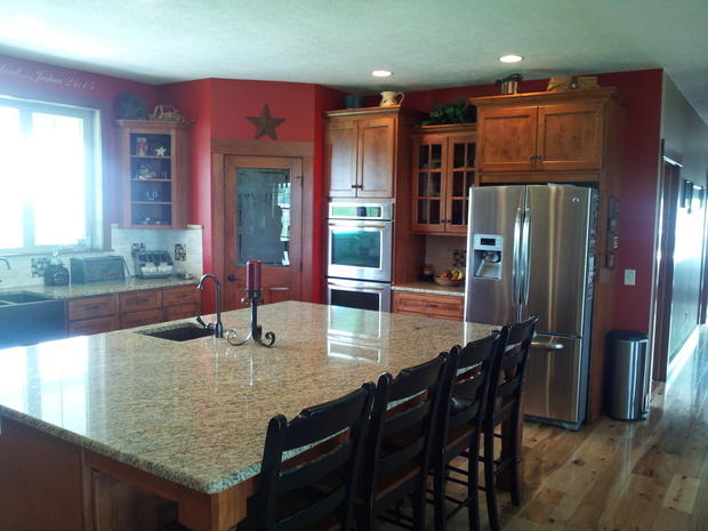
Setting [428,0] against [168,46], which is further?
[168,46]

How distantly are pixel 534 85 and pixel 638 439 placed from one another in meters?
2.79

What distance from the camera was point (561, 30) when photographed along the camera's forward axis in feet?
12.1

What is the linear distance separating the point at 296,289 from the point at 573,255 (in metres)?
2.42

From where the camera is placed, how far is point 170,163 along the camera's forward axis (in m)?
5.47

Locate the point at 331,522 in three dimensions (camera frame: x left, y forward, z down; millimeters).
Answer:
(66, 1851, 760)

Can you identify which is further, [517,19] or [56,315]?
[56,315]

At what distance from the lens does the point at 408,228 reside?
5.45m

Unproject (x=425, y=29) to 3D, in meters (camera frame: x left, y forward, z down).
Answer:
(-0.43, 3.73, -1.41)

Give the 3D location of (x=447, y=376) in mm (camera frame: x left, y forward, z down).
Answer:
(-339, 2275, 403)

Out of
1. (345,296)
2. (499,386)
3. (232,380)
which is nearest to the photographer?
(232,380)

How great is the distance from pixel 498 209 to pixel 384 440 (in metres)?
2.38

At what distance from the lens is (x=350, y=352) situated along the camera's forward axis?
271 cm

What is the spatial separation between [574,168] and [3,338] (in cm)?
400

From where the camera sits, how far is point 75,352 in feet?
8.58

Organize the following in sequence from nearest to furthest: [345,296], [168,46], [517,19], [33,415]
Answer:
[33,415] → [517,19] → [168,46] → [345,296]

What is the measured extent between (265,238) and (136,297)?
120 cm

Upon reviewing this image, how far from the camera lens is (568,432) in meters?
4.27

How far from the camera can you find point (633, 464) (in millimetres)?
3723

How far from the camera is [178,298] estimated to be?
529 centimetres

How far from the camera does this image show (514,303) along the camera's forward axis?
438 centimetres

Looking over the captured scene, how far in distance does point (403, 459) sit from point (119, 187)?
4.18 meters

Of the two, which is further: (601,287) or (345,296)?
(345,296)
